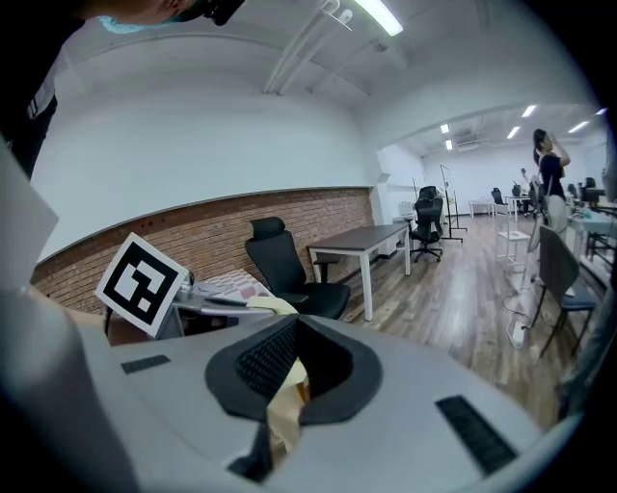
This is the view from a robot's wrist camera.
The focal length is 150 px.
<question>I'm checking: the spot at pixel (272,230) further than 0.6 metres from the camera?</question>
<answer>Yep.</answer>
<question>what is distance of the spot at pixel (401,241) to the camera
In metres, please. Roughly is fine. Leave out the unit.</question>
<answer>3.2</answer>
<question>Camera-to-spot at pixel (274,229) range (metres)? Roughly is fine. Leave out the unit.</question>
<answer>1.2</answer>
